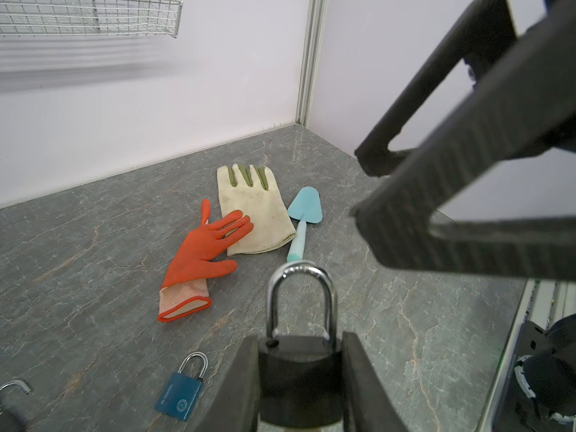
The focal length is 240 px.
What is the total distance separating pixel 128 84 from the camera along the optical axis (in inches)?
19.94

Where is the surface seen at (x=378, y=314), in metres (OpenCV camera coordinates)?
(0.141, 0.143, 0.374)

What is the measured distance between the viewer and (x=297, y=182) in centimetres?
59.1

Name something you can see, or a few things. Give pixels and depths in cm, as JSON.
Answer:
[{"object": "table", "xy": [58, 261], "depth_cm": 38.5}, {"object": "black padlock", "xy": [301, 377], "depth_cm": 8.5}, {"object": "pale blue trowel", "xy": [304, 209], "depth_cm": 50.2}, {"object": "cream glove", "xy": [256, 213], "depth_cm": 48.5}, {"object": "orange glove", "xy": [203, 247], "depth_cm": 39.3}]

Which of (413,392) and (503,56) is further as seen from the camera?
(413,392)

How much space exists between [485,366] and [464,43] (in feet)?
1.36

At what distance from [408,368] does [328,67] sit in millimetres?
731

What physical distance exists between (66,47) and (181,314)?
1.537ft

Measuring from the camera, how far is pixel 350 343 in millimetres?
85

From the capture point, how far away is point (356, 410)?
0.07 m

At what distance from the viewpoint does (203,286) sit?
0.37 m

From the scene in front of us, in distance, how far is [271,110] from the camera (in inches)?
30.61

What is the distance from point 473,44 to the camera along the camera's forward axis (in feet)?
0.31

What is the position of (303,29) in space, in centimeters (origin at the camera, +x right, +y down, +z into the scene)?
(4.7, -51.1, 70.5)

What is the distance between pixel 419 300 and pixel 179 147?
2.046ft

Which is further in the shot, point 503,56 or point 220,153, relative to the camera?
point 220,153

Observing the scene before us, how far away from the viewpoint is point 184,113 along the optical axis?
603 mm

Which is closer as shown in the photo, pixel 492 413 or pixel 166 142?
pixel 492 413
